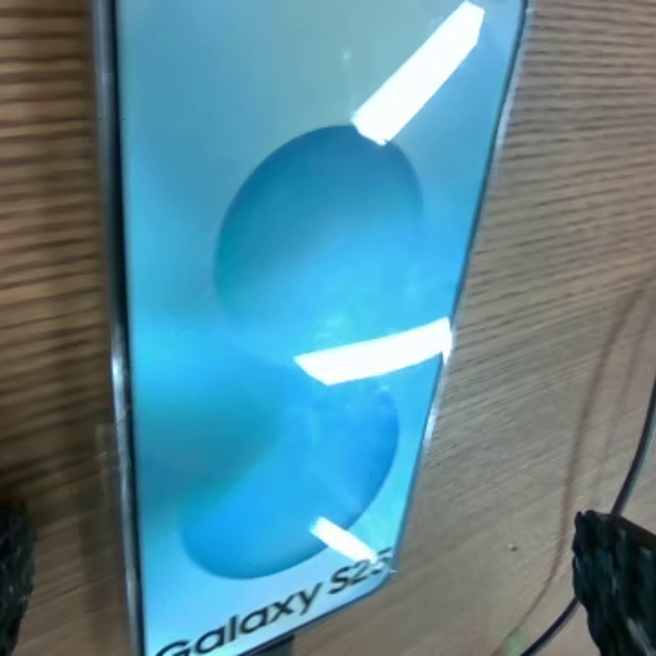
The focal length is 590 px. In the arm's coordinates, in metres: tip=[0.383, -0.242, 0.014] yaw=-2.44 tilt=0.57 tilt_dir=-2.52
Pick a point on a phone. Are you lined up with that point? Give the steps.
Phone: pixel (301, 121)
Where the gripper would land: (250, 468)
Offset right in the image ≈ 0.010 m
Offset up in the image ≈ 0.062 m
Image right, in the arm's axes = (cos(yaw), sin(yaw)) = (cos(-2.44), sin(-2.44)) = (-0.764, -0.645)
Image up, in the arm's axes = (-sin(yaw), cos(yaw)) = (0.645, -0.764)
Move = offset right · image right + offset up · image up = 0.010 · (-0.764, -0.645) + 0.062 · (0.645, -0.764) = (0.032, -0.054) m
Goal = tip + move = (0.383, -0.242) + (0.032, -0.054) = (0.415, -0.296) m
Distance to move = √(0.032² + (-0.054)²) = 0.063 m
Lined up (within 0.02 m)? 0.063 ≥ 0.02, so no
